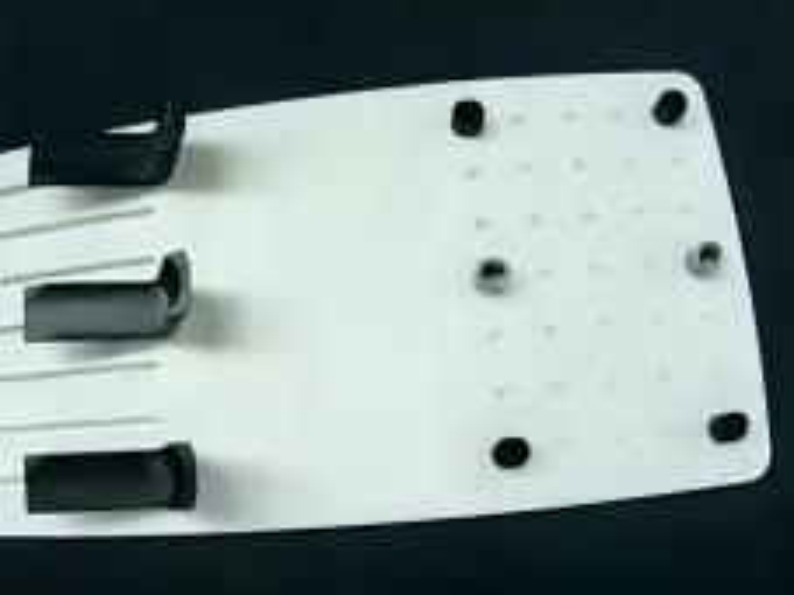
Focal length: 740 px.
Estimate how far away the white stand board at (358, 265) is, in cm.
27.1
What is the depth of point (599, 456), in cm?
23.6
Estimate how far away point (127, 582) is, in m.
0.265
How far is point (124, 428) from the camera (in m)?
0.266
